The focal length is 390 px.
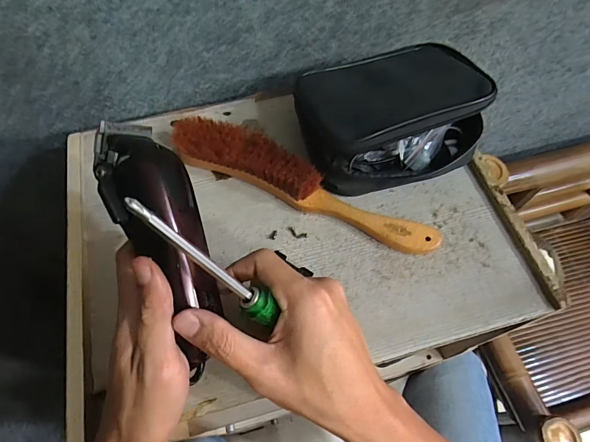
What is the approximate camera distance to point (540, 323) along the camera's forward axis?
0.908 metres

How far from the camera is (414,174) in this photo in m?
0.347

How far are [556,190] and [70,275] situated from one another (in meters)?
0.931

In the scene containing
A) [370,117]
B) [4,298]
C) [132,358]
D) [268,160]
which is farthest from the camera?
[4,298]

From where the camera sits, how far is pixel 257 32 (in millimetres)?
407

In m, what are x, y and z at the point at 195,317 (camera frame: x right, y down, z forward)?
(-0.061, 0.060, 0.237)

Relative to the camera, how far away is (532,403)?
0.716 meters

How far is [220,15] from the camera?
0.381 m

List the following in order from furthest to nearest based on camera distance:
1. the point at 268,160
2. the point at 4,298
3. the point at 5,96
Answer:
the point at 4,298
the point at 5,96
the point at 268,160

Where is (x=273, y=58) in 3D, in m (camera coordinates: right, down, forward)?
(-0.024, -0.186, 0.440)

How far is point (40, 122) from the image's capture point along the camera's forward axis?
0.423 m

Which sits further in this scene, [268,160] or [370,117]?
[268,160]

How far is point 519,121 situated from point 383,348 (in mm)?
597

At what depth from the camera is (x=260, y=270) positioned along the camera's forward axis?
261mm

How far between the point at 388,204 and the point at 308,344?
0.183 meters

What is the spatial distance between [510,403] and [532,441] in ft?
0.217

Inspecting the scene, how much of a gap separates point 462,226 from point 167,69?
1.123 feet

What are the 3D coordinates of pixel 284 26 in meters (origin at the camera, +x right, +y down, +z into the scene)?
(-0.012, -0.207, 0.409)

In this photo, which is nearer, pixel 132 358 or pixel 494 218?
pixel 132 358

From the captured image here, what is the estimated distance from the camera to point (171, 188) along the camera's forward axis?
10.00 inches

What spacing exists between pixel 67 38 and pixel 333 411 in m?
0.390

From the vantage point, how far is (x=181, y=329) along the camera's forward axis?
0.236 meters
